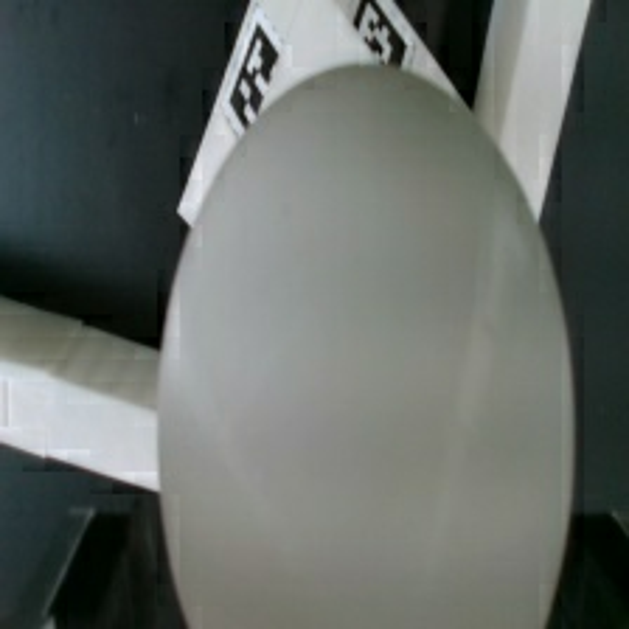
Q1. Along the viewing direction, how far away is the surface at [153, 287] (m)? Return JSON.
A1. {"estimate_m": 0.195}

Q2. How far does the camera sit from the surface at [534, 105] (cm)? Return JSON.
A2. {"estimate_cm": 15.3}

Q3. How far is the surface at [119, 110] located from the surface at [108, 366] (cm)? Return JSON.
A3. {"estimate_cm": 5.8}

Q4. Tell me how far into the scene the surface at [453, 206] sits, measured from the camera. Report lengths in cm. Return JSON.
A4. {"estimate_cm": 6.1}

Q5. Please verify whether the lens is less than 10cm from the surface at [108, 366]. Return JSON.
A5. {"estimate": false}

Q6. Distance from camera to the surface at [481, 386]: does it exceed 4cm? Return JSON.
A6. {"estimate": true}

